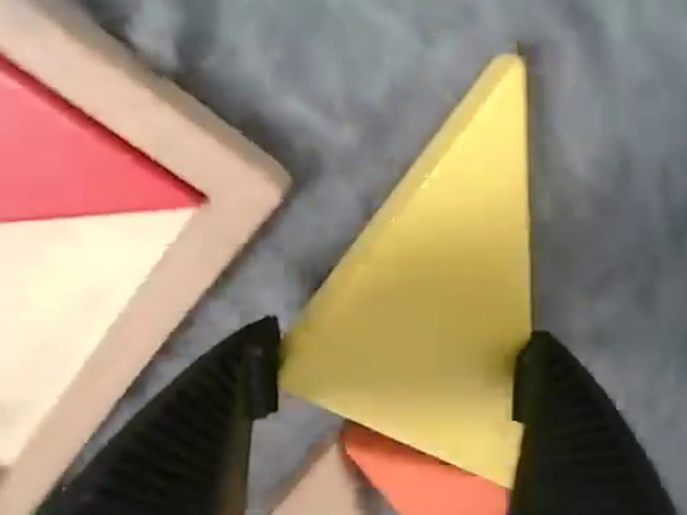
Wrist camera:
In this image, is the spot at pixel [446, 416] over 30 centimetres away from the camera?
Nope.
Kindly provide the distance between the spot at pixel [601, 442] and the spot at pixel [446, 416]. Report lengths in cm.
3.3 centimetres.
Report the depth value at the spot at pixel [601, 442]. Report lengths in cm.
9.1 centimetres.
